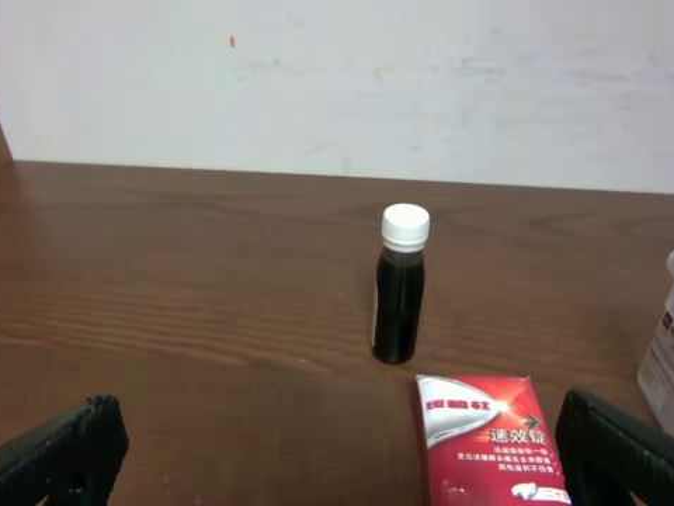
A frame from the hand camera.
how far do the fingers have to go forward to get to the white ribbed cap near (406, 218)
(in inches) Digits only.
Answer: 7.8
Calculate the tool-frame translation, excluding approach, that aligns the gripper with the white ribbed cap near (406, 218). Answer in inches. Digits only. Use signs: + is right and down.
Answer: [1.9, 1.4]
